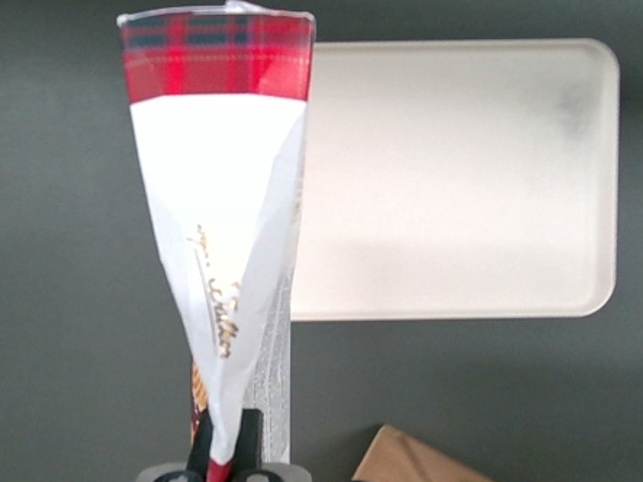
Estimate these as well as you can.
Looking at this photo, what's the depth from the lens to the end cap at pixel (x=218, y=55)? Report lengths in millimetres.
About 122 mm from the camera.

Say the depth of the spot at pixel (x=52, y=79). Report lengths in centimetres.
Depth: 53.1 cm.

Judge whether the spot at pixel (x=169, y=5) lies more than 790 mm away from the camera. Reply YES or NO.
NO

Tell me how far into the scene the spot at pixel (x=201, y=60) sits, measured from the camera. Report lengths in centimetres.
12.2 cm.

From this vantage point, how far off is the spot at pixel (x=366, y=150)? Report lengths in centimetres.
About 55.6 cm.

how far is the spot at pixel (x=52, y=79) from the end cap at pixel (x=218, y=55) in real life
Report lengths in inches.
Best guess: 19.2 in.

